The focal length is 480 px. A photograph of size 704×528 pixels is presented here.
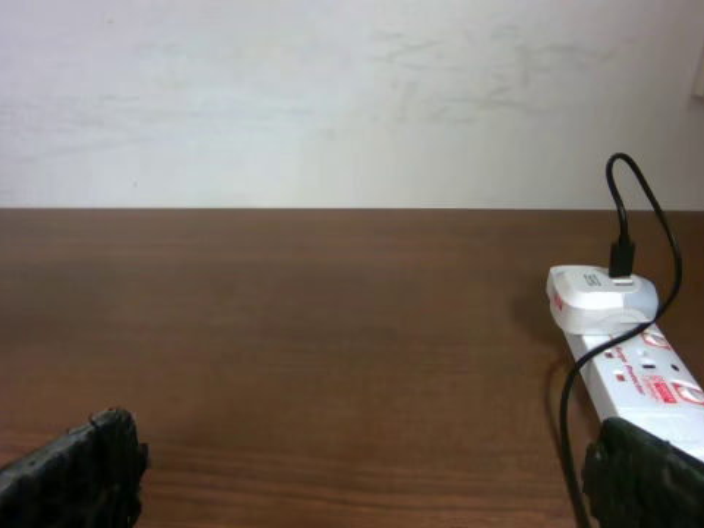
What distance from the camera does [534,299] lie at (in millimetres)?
427

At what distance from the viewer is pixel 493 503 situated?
260 millimetres

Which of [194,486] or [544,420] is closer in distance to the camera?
[194,486]

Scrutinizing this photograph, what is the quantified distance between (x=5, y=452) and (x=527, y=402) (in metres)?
0.342

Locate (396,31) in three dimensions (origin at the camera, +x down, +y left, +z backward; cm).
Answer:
(-25.7, -5.0, -52.1)

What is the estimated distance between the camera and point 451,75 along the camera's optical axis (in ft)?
1.764

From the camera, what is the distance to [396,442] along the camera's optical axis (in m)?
0.300

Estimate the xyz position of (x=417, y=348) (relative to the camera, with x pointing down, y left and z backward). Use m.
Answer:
(0.067, -0.052, -0.377)

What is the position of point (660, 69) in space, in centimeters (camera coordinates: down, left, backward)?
(-21.6, -34.4, -51.1)

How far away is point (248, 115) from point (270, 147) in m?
0.046

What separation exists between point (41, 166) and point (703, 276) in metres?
0.795

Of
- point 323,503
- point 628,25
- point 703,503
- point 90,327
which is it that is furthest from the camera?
point 628,25

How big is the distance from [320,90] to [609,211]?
1.276ft

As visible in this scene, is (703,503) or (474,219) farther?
(474,219)

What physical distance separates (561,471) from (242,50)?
20.51 inches

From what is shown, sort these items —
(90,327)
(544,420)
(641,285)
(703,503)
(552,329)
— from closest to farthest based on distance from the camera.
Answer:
1. (703,503)
2. (544,420)
3. (641,285)
4. (552,329)
5. (90,327)

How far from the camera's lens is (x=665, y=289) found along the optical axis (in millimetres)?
432

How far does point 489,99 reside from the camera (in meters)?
0.546

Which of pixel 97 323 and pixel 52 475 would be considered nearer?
pixel 52 475

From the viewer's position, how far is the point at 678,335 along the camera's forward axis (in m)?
0.375

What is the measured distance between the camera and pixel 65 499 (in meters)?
0.074

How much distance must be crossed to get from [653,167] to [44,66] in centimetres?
74.7

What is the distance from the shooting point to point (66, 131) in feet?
2.024
